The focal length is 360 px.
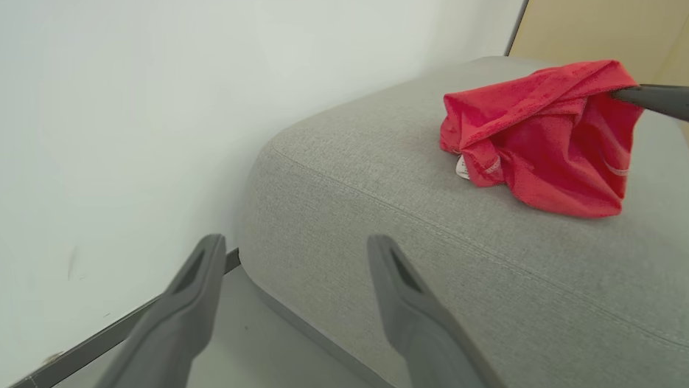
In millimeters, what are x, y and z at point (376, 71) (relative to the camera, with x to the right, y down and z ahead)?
(71, -275, 818)

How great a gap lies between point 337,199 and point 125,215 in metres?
0.285

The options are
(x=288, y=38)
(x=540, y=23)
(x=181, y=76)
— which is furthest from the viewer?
(x=540, y=23)

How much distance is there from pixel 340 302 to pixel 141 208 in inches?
11.60

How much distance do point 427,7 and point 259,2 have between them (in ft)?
1.779

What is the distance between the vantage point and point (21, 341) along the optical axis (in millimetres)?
393

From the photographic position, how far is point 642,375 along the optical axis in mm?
294

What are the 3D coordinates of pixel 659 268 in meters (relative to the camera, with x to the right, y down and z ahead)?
(0.267, 0.063, 0.325)

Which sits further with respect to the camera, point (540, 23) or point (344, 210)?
point (540, 23)

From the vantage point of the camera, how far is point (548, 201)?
0.353 m

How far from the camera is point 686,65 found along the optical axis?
1472mm

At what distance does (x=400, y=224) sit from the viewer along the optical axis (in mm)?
374

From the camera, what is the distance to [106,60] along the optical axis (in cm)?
34.5

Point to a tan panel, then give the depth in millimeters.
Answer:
[627,6], 1482 millimeters

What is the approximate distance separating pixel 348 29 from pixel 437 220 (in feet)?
1.484

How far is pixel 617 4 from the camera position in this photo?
4.893 feet

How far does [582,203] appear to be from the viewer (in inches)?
13.82

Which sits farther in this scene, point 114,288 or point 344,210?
point 114,288
